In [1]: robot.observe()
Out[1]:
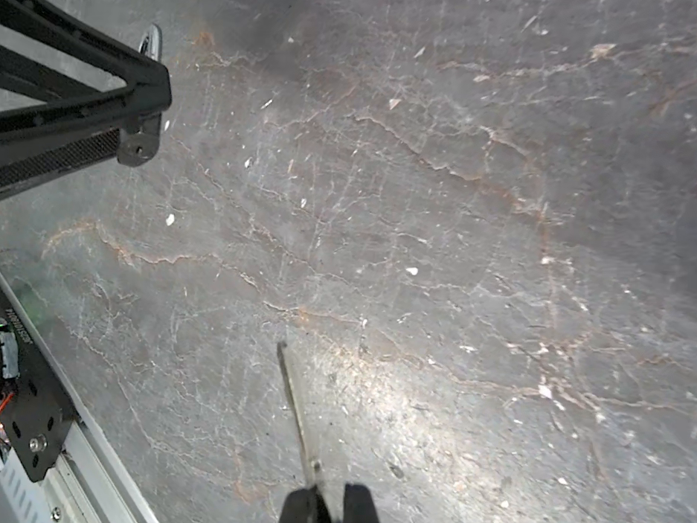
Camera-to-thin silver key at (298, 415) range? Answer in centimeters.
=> About 25.7cm.
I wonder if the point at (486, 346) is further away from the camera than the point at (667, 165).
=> Yes.
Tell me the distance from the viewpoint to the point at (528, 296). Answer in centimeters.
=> About 20.8cm.
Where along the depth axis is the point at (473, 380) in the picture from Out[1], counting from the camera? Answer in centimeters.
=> About 21.9cm.
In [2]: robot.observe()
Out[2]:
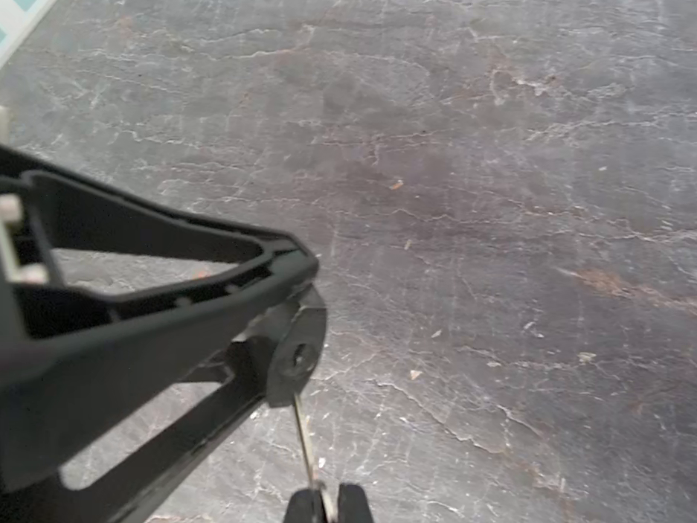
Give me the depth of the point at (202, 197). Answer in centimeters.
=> About 34.9cm.
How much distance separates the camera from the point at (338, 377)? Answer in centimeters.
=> About 28.9cm.
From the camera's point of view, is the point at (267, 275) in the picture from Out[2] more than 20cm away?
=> No.
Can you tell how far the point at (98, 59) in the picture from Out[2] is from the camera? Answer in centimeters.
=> About 42.0cm.
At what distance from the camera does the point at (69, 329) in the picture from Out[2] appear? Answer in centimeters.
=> About 7.4cm.
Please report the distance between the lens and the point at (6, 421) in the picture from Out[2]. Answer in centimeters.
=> About 6.0cm.
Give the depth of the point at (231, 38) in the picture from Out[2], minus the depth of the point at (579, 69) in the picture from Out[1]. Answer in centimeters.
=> 19.7cm.
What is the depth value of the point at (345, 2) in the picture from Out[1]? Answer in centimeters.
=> About 25.6cm.
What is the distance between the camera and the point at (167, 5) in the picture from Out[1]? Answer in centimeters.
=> About 32.9cm.
